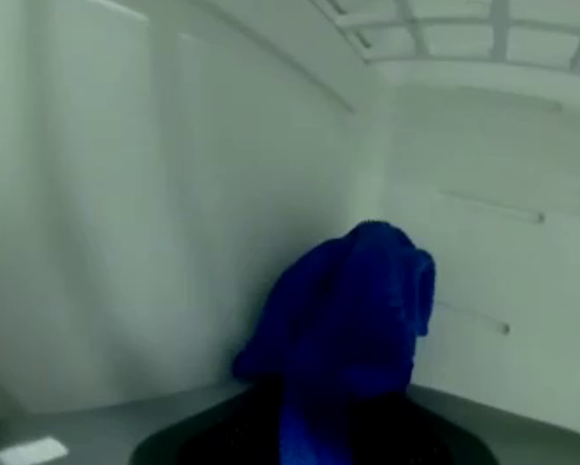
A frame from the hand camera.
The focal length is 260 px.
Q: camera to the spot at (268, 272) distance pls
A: 11.1 cm
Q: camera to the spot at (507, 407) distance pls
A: 10.0 cm
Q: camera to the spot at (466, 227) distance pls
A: 11.9 cm
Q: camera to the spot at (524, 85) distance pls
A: 9.6 cm
